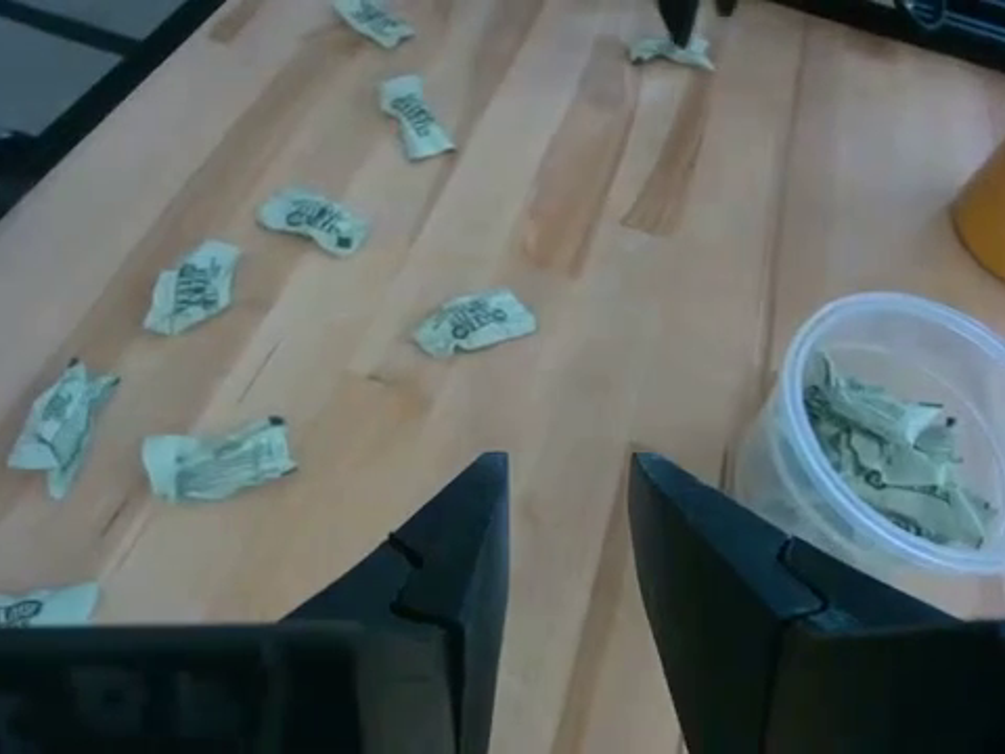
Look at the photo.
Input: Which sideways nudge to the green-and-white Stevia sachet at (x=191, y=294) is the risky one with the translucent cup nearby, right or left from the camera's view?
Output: right
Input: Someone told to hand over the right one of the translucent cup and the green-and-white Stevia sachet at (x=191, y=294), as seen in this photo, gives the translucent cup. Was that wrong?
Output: no
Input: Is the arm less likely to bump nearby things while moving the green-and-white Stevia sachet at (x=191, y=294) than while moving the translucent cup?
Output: yes
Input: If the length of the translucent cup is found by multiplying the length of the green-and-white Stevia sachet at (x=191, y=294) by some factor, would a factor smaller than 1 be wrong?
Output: yes
